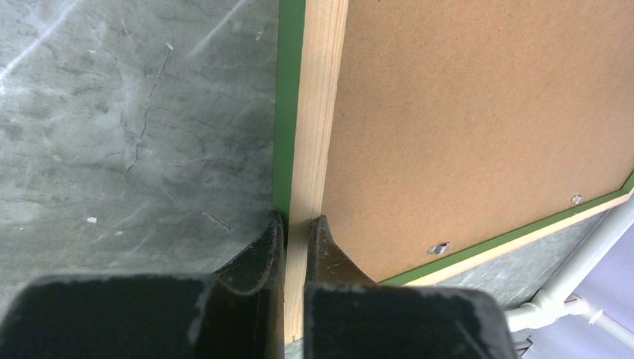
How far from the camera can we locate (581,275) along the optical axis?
16.98 inches

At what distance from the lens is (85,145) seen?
10.3 cm

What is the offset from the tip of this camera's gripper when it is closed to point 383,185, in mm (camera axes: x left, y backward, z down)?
(-42, -22, -16)

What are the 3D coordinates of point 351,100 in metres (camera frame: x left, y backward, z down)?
(-0.015, -0.134, -0.034)

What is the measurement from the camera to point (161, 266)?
14.0cm

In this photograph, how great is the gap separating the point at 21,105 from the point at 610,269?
2.679ft

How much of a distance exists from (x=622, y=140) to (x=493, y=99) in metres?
0.24

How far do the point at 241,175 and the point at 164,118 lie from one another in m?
0.04

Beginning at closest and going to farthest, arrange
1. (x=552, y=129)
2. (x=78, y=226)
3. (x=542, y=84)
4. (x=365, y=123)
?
(x=78, y=226)
(x=365, y=123)
(x=542, y=84)
(x=552, y=129)

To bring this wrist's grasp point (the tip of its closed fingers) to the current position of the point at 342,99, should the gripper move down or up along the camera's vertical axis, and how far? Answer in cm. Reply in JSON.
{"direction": "up", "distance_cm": 5.1}

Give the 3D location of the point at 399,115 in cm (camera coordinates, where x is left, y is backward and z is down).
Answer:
(-3.9, -15.1, -3.1)

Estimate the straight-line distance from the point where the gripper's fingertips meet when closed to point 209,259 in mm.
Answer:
48

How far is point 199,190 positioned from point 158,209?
1.7 cm

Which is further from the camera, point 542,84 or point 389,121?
point 542,84

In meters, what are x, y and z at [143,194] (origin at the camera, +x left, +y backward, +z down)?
(0.065, -0.120, 0.005)

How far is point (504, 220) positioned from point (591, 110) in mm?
106

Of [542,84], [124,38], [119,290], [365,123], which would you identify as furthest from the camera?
[542,84]

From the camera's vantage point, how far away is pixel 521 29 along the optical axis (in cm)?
16.2

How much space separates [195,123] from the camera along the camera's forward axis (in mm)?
116

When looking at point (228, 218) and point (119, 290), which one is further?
point (228, 218)

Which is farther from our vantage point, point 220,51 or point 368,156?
point 368,156

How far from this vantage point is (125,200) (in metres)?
0.12

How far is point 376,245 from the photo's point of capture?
0.644ft

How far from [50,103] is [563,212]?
410 millimetres

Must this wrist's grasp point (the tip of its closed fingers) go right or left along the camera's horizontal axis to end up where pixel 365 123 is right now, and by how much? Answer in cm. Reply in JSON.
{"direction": "right", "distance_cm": 2.8}

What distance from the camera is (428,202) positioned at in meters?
0.20

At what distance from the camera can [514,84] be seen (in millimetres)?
182
